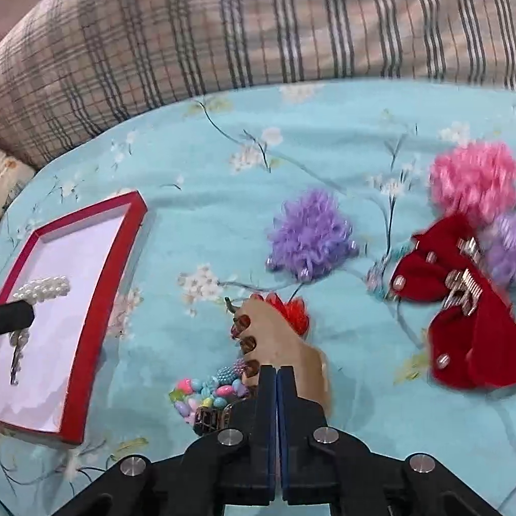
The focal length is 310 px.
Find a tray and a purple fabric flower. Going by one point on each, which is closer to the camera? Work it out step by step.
Tray: at (86, 245), depth ≈ 35.0 cm
Purple fabric flower: at (311, 241), depth ≈ 23.7 cm
Compare the depths: 23.7 < 35.0
Closer: purple fabric flower
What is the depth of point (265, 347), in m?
0.169
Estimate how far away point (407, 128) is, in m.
0.298
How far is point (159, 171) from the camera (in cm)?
37.9
